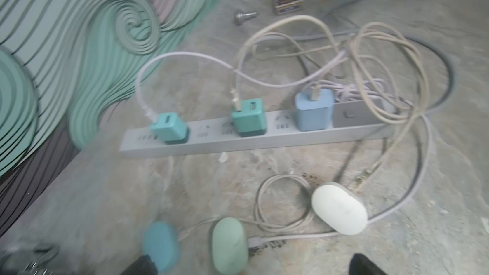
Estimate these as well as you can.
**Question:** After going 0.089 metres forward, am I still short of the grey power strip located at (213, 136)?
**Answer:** yep

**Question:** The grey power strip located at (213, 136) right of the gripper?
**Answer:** nope

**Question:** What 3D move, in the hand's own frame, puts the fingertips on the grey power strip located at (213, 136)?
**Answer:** left 0.057 metres, down 0.033 metres, forward 0.221 metres

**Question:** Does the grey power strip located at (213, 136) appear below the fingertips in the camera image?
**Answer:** nope

